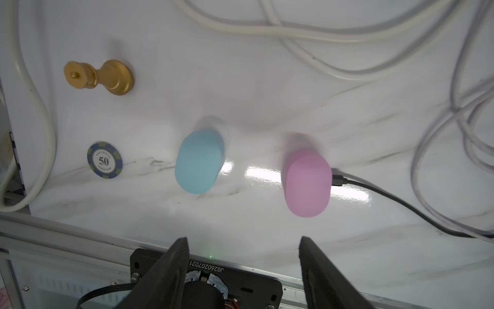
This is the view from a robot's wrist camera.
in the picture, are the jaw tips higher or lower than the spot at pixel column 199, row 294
higher
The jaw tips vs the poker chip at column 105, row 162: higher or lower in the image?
lower
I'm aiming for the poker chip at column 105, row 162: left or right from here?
left
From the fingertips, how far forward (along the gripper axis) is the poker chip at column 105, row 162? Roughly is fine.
0.11 metres
